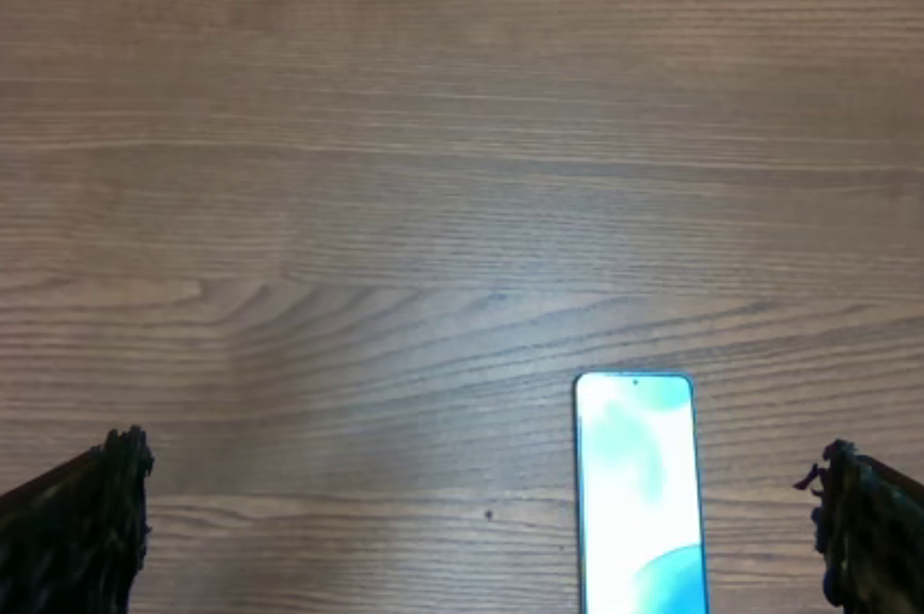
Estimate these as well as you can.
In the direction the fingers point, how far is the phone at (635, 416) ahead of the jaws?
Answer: Roughly 0.272 m.
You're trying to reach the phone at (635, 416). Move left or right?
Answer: That's right.
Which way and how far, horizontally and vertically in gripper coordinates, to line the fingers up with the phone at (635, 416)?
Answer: Shift 0.089 m to the right and 0.221 m down.
